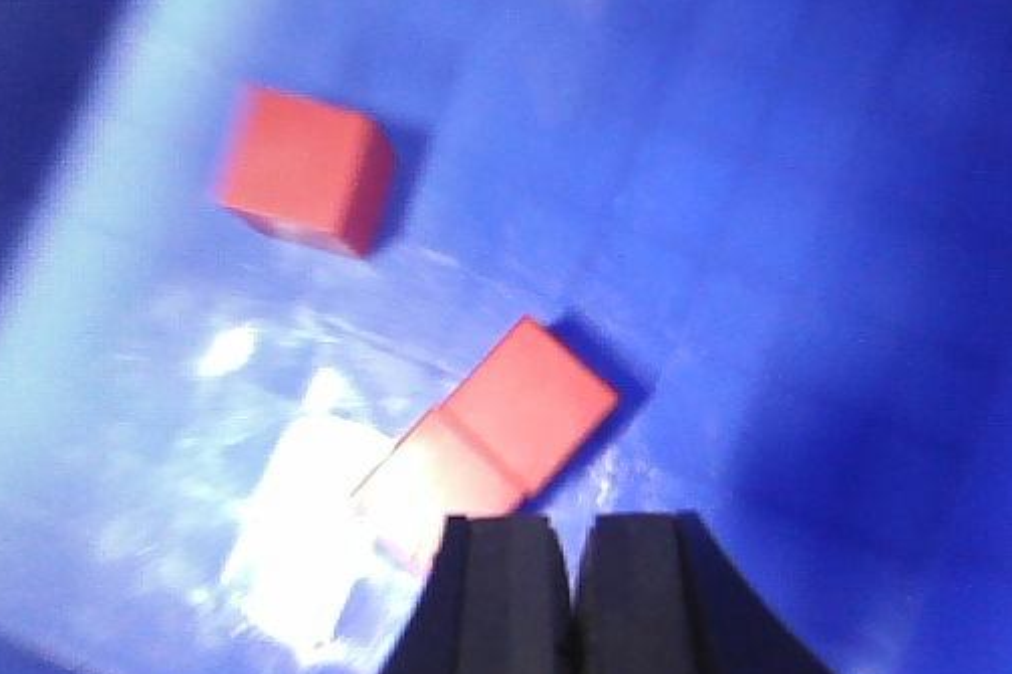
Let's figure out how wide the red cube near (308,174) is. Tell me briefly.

48 millimetres wide.

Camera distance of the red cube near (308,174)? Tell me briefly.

Roughly 298 millimetres.

